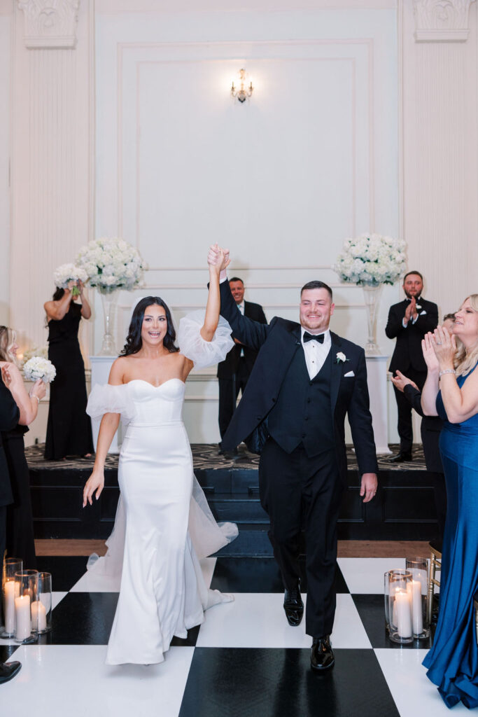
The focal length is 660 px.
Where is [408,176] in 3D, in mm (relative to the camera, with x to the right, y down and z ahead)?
(1967, -2109, 7633)

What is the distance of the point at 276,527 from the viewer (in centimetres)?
326

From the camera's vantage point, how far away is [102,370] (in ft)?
19.7

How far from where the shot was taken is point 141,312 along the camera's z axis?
11.1 ft

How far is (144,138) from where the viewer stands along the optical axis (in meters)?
7.84

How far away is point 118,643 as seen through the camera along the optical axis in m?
2.89

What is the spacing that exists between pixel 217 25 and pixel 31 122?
8.14 ft

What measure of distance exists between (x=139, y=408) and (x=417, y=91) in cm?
606

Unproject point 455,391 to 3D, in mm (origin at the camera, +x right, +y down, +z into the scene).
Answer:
(888, 133, 2689)

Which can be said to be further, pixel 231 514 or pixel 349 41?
pixel 349 41

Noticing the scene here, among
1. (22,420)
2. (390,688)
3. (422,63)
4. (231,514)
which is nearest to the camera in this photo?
(390,688)

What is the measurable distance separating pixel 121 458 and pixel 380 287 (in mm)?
3793

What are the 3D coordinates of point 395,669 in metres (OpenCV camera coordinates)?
(0.70, 1.40, 2.96)

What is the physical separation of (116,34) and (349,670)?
740cm

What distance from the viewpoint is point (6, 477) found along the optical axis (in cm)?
295

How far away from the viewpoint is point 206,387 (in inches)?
302

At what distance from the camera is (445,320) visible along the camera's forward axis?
3750 millimetres

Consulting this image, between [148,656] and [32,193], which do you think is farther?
[32,193]

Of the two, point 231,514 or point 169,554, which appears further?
point 231,514

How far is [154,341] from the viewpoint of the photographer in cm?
334

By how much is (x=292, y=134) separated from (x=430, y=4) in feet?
6.91

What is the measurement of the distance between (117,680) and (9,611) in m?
0.77

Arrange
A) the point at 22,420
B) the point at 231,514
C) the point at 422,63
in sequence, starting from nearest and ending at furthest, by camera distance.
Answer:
1. the point at 22,420
2. the point at 231,514
3. the point at 422,63
